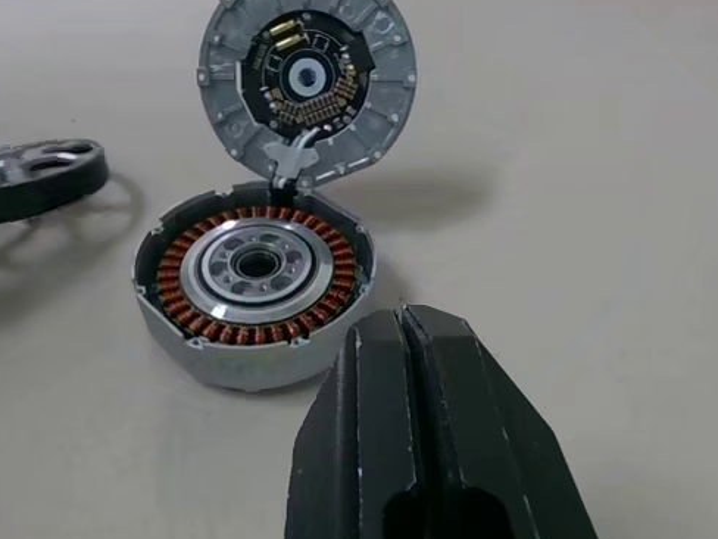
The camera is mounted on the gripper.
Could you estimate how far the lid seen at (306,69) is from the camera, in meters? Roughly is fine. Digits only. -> 0.24
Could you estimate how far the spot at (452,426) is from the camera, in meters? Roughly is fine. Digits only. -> 0.07
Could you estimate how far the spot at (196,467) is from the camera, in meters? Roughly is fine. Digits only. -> 0.18
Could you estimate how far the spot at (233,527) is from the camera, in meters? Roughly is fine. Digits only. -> 0.17
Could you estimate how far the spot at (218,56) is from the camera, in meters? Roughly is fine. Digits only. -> 0.24
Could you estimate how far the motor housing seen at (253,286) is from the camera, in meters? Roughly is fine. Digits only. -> 0.21
